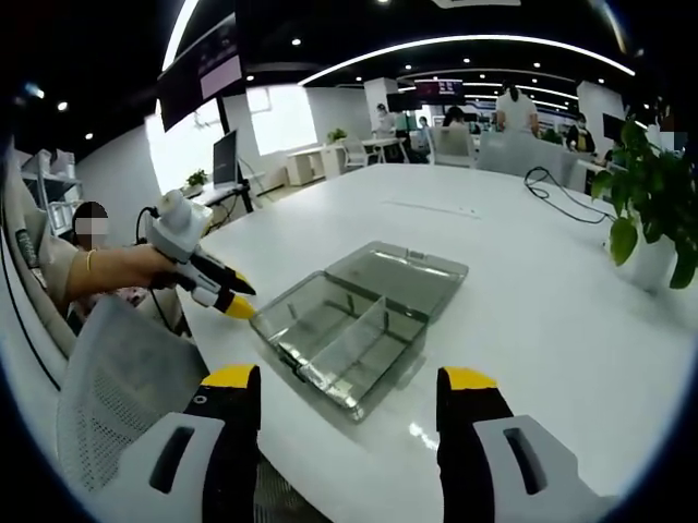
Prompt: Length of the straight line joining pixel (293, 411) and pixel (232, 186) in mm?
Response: 882

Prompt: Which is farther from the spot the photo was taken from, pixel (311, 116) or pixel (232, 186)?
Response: pixel (311, 116)

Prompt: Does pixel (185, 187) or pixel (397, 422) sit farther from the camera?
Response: pixel (185, 187)

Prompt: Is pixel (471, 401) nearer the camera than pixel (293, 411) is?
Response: yes

